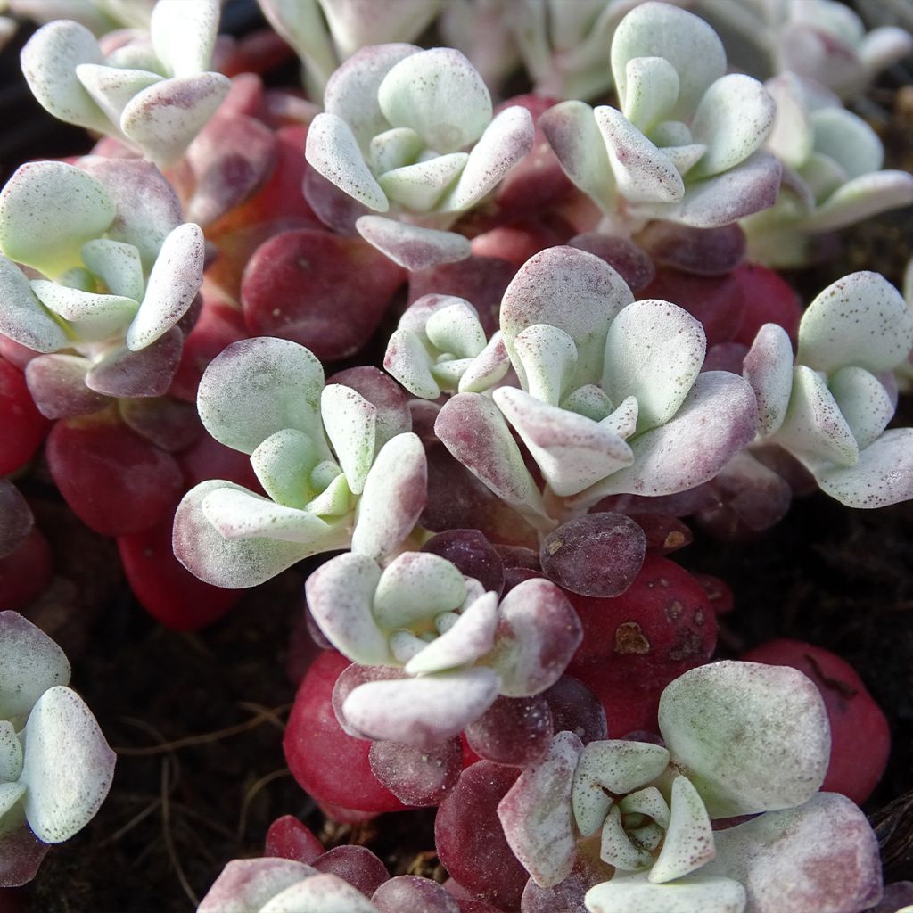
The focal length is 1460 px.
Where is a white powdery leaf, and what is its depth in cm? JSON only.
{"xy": [747, 736], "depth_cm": 10.5}
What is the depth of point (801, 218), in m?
0.144
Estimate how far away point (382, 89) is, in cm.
12.4
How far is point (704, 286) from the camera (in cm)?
13.1
